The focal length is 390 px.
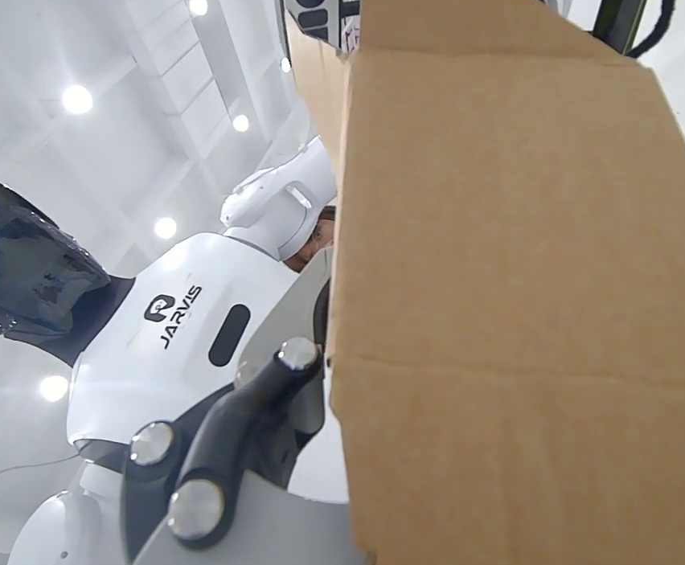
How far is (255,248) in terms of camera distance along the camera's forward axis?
0.528 meters

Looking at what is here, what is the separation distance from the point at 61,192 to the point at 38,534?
4.515 metres

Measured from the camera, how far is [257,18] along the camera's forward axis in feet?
16.747

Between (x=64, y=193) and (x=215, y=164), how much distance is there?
6.074ft

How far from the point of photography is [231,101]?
5.304 meters

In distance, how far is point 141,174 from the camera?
4510 mm

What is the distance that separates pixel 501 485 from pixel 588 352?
0.084ft

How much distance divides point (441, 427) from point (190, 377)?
373mm

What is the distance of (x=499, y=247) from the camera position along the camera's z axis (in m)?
0.069

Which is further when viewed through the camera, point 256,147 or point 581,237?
point 256,147

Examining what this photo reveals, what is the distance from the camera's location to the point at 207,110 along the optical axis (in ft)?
16.147

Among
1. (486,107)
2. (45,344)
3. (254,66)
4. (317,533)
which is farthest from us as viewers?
(254,66)

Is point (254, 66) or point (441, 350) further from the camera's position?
point (254, 66)

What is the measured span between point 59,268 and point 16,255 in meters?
0.047

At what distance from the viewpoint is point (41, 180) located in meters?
3.681

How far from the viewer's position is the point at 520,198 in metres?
0.073

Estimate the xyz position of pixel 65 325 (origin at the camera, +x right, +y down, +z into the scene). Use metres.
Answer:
(-0.348, 0.052, 0.485)

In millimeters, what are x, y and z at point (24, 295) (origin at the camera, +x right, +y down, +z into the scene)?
(-379, 15, 454)

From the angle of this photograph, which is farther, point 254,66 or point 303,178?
point 254,66

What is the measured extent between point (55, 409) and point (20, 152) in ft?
8.293

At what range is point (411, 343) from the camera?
6.3 centimetres

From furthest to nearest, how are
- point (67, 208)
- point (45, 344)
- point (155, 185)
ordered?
point (155, 185), point (67, 208), point (45, 344)

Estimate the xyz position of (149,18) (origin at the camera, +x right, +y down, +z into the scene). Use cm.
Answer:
(-223.0, -300.6, 401.4)
